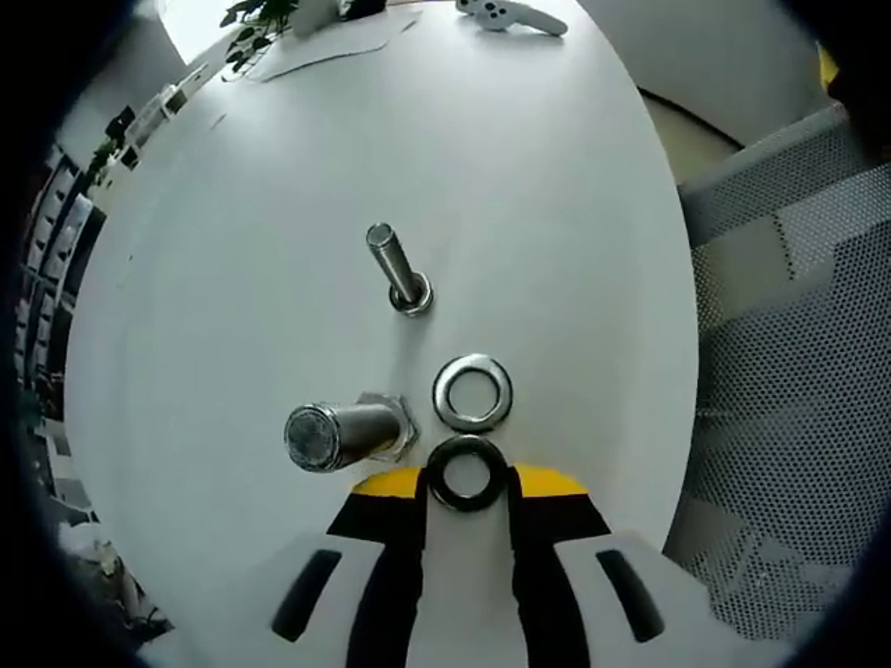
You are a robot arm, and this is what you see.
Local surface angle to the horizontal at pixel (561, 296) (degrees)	0 degrees
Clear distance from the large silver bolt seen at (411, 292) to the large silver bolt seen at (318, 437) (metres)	0.036 m
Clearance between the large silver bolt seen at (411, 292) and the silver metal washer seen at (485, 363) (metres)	0.025 m
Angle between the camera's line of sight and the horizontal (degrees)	75 degrees
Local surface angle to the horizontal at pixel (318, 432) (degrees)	10 degrees
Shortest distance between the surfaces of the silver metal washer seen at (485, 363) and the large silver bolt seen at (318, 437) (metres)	0.012 m
